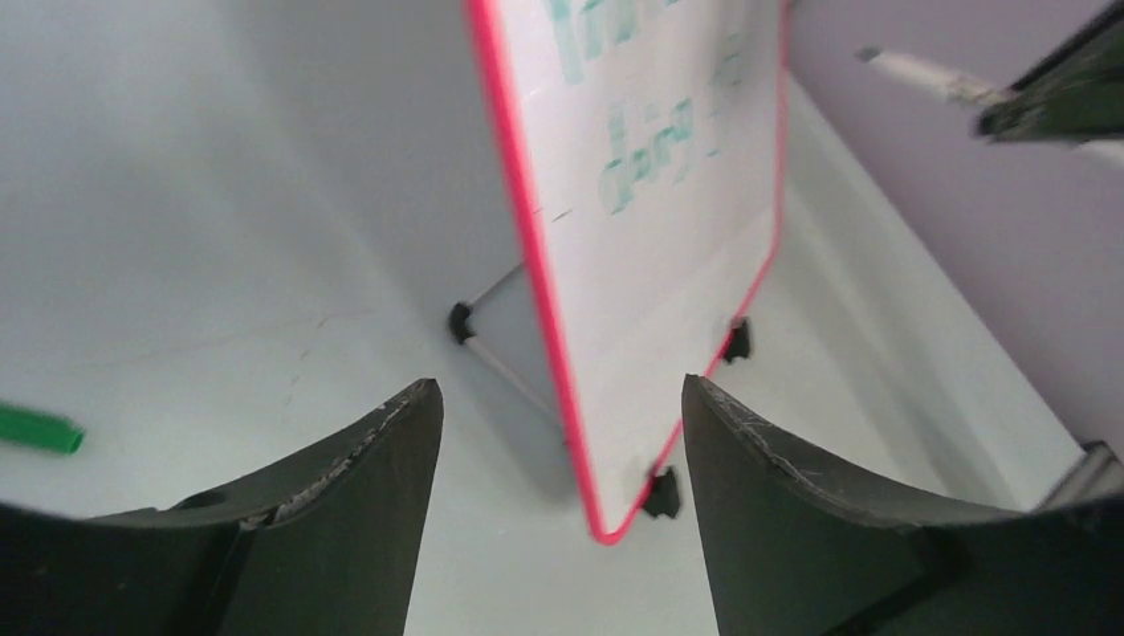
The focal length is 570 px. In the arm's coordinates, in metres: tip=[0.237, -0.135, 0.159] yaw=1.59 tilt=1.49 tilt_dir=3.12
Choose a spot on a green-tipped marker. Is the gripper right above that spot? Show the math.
Green-tipped marker: pixel (36, 429)
Spot straight below the gripper: (414, 534)
Offset right in the picture ≈ -0.152 m
Offset up in the picture ≈ 0.021 m
Picture right, in the arm's axes = (cos(yaw), sin(yaw)) = (cos(1.59), sin(1.59)) = (-0.019, 1.000)
Picture up, in the arm's axes = (-sin(yaw), cos(yaw)) = (-1.000, -0.019)
Move = offset right * picture right + offset up * picture up = -0.152 * (-0.019, 1.000) + 0.021 * (-1.000, -0.019) = (-0.018, -0.152) m
Goal = tip + move = (0.237, -0.135) + (-0.018, -0.152) = (0.219, -0.287) m
Distance to move = sqrt((-0.018)^2 + (-0.152)^2) = 0.153 m
Lined up (within 0.02 m)? 0.153 >= 0.02, so no
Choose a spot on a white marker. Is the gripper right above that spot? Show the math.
White marker: pixel (949, 85)
Spot straight below the gripper: (414, 534)
Offset right in the picture ≈ 0.148 m
Offset up in the picture ≈ 0.143 m
Picture right, in the arm's axes = (cos(yaw), sin(yaw)) = (cos(1.59), sin(1.59)) = (-0.019, 1.000)
Picture up, in the arm's axes = (-sin(yaw), cos(yaw)) = (-1.000, -0.019)
Move = offset right * picture right + offset up * picture up = 0.148 * (-0.019, 1.000) + 0.143 * (-1.000, -0.019) = (-0.146, 0.145) m
Goal = tip + move = (0.237, -0.135) + (-0.146, 0.145) = (0.091, 0.010) m
Distance to move = sqrt((-0.146)^2 + 0.145^2) = 0.206 m
Lined up (within 0.02 m)? 0.206 >= 0.02, so no
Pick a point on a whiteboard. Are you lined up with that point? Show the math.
Whiteboard: pixel (634, 85)
Spot straight below the gripper: (414, 534)
Offset right in the picture ≈ 0.026 m
Offset up in the picture ≈ 0.134 m
Picture right, in the arm's axes = (cos(yaw), sin(yaw)) = (cos(1.59), sin(1.59)) = (-0.019, 1.000)
Picture up, in the arm's axes = (-sin(yaw), cos(yaw)) = (-1.000, -0.019)
Move = offset right * picture right + offset up * picture up = 0.026 * (-0.019, 1.000) + 0.134 * (-1.000, -0.019) = (-0.134, 0.023) m
Goal = tip + move = (0.237, -0.135) + (-0.134, 0.023) = (0.103, -0.112) m
Distance to move = sqrt((-0.134)^2 + 0.023^2) = 0.136 m
Lined up (within 0.02 m)? 0.136 >= 0.02, so no
